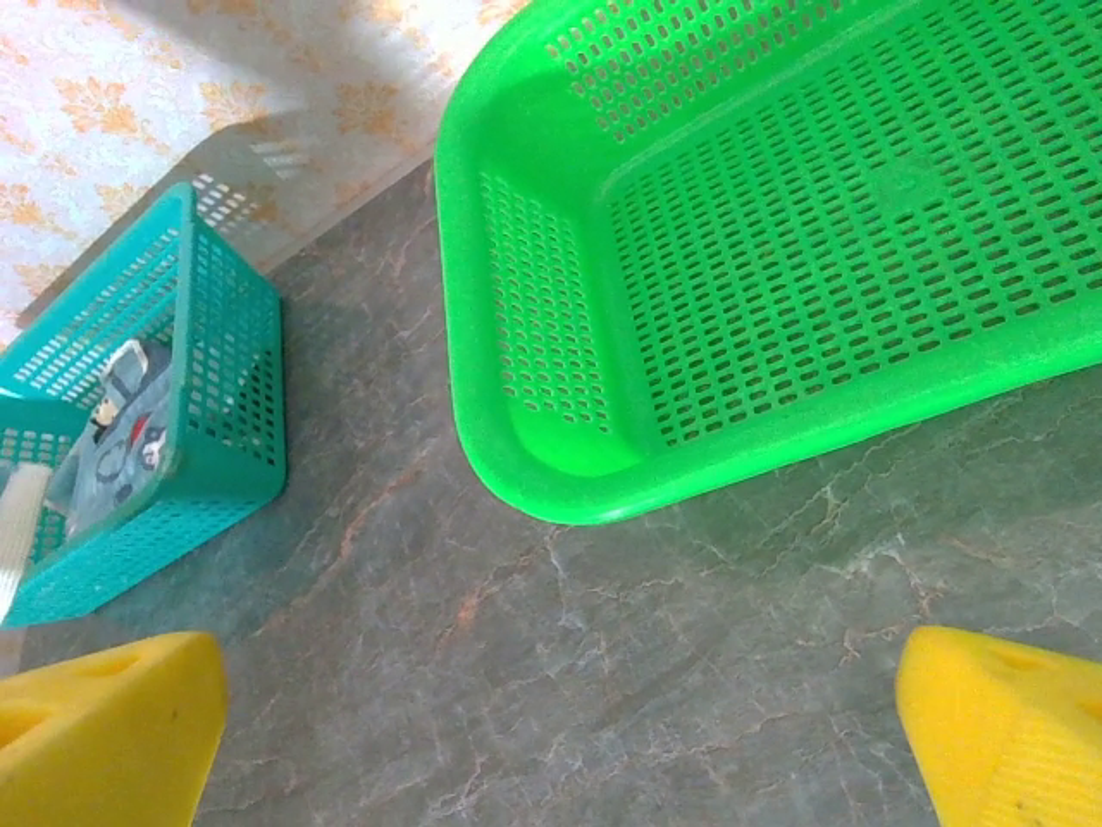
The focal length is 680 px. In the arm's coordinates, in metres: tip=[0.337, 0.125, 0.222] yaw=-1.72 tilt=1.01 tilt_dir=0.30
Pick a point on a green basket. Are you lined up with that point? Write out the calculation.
Green basket: at (755, 233)
Where the gripper would land, going straight down: (872, 683)
Offset right in the picture ≈ -0.015 m
Offset up in the picture ≈ 0.204 m
Picture right, in the arm's axes = (cos(yaw), sin(yaw)) = (cos(-1.72), sin(-1.72)) = (-0.149, -0.989)
Picture up, in the arm's axes = (-sin(yaw), cos(yaw)) = (0.989, -0.149)
Move = offset right * picture right + offset up * picture up = -0.015 * (-0.149, -0.989) + 0.204 * (0.989, -0.149) = (0.204, -0.016) m
Goal = tip + move = (0.337, 0.125) + (0.204, -0.016) = (0.541, 0.109) m
Length of the move = sqrt(0.204^2 + (-0.016)^2) = 0.205 m
Lined up (within 0.02 m)? 0.205 >= 0.02, so no
